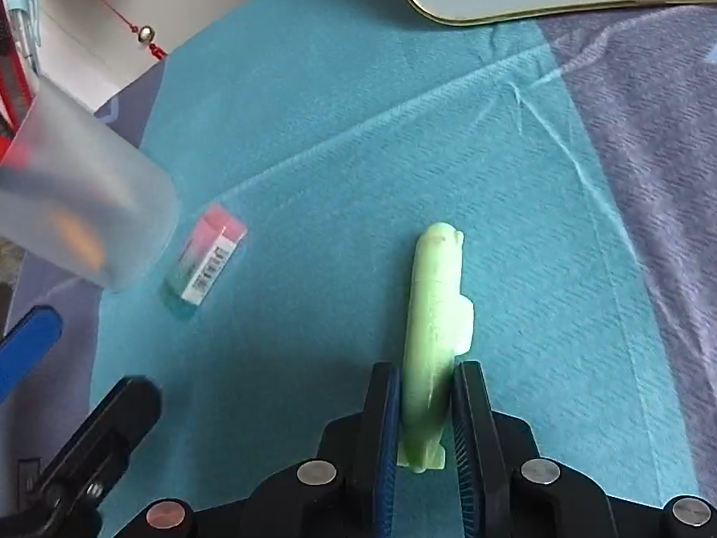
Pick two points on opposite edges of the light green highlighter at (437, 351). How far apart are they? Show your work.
Real size ≈ 6.8 cm
Edges: (426, 469), (449, 225)
Size in the image = sqrt((449 - 426)^2 + (469 - 225)^2) = 245 px
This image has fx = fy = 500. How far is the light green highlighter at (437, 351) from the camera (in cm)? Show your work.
Depth = focal length * real size / size in the image = 500 * 6.8 / 245 = 13.9 cm
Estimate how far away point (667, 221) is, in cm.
12.4
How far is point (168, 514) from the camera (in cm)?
6.6
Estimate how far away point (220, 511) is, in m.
0.073
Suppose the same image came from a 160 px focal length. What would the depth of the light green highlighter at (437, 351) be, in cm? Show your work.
Depth = focal length * real size / size in the image = 160 * 6.8 / 245 = 4.4 cm
